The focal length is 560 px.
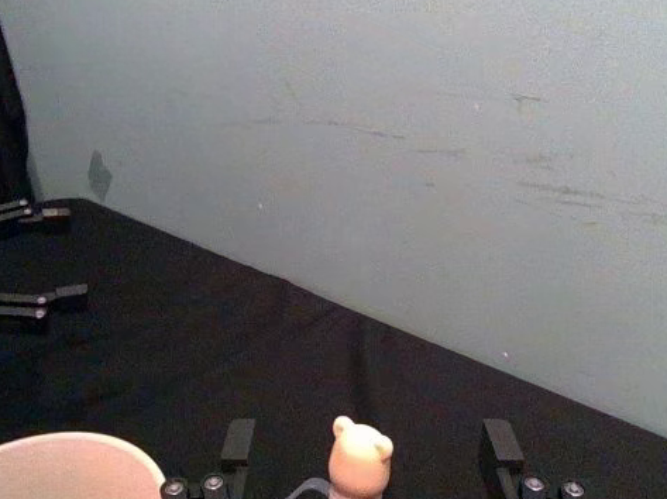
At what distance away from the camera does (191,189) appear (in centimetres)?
67.0

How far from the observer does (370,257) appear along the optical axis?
0.523 meters

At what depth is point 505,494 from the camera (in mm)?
136

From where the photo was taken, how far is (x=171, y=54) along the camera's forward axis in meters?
0.611

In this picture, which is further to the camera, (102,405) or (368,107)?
(368,107)

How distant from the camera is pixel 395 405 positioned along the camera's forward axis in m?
0.413

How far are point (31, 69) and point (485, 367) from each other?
77.1 centimetres

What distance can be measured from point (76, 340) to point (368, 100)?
0.333 metres

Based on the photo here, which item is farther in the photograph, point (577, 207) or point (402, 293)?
point (402, 293)

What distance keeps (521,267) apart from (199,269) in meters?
0.355

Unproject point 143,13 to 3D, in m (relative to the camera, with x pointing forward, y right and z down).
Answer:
(0.619, -0.210, -0.261)

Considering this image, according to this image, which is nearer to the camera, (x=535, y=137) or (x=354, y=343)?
(x=535, y=137)

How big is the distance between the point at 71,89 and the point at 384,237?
1.740 ft

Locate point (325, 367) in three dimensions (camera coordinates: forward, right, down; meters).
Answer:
(0.457, -0.007, 0.097)

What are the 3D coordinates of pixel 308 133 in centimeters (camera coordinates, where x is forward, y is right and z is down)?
(52.1, -2.3, -10.8)

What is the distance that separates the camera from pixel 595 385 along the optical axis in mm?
417

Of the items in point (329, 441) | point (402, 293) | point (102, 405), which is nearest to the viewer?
point (329, 441)

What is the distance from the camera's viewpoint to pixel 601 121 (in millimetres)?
356

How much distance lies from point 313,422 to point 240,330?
140mm

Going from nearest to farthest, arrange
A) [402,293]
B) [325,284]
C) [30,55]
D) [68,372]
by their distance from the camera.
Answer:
[68,372], [402,293], [325,284], [30,55]

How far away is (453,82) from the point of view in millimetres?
413

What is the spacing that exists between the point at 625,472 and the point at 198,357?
0.332m

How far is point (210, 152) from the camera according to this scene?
0.623 meters
